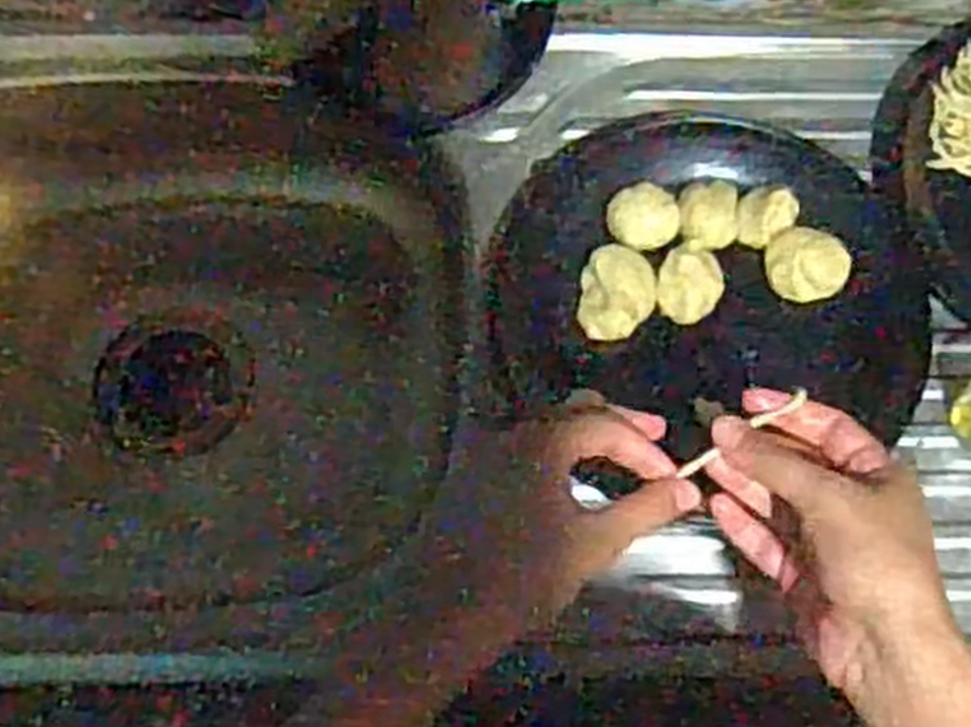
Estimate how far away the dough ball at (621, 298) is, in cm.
71.2
